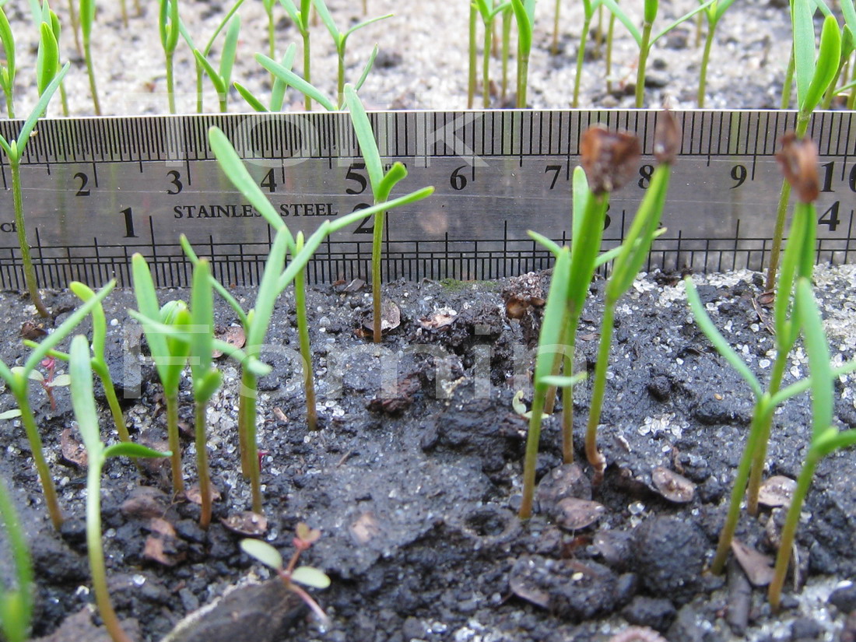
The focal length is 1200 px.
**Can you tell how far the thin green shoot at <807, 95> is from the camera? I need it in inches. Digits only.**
5.5

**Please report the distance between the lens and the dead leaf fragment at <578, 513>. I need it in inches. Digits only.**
4.8

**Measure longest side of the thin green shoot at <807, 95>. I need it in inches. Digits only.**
1.3

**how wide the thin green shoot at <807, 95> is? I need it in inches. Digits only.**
0.1

